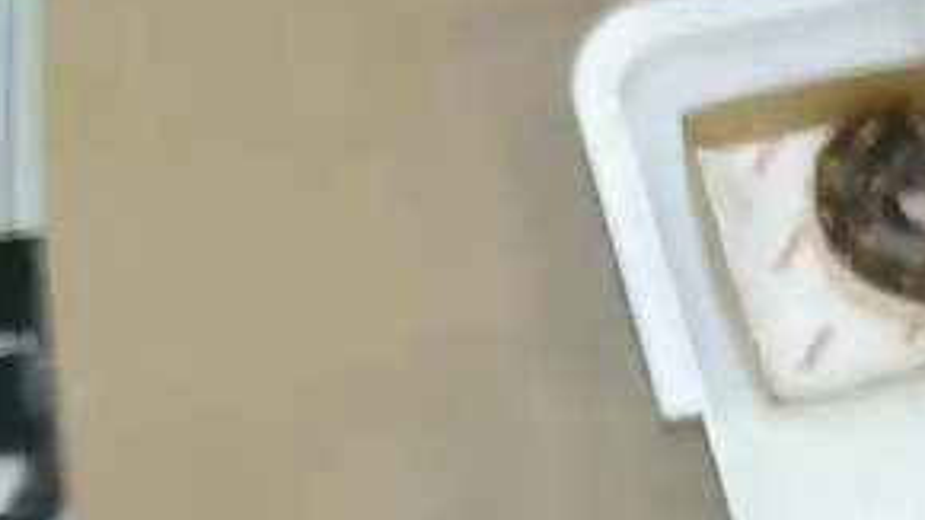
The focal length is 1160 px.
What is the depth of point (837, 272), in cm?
45.4
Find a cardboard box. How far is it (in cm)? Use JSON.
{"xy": [824, 336], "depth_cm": 46.2}
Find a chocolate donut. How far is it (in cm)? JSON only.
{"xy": [923, 205], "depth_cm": 45.1}
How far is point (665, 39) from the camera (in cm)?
48.0
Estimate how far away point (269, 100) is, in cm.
50.5
